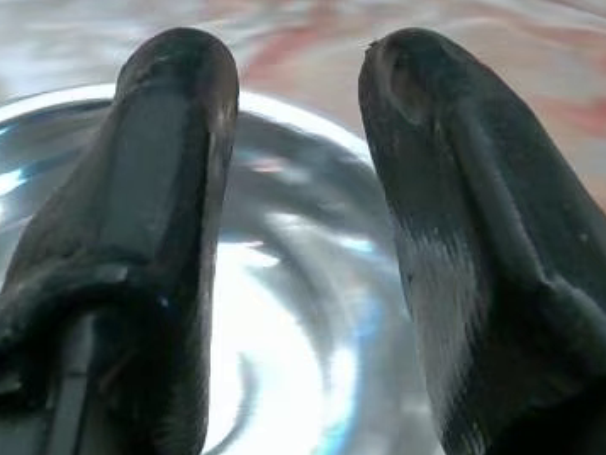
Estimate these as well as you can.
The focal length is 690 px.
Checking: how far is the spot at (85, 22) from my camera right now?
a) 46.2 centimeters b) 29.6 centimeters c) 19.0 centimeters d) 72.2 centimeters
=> b) 29.6 centimeters
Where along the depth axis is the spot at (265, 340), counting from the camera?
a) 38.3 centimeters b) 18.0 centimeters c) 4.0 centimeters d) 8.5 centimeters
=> b) 18.0 centimeters
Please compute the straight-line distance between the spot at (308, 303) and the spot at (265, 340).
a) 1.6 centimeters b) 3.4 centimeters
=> a) 1.6 centimeters
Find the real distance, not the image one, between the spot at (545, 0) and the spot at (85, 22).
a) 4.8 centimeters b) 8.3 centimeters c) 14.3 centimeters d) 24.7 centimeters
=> d) 24.7 centimeters
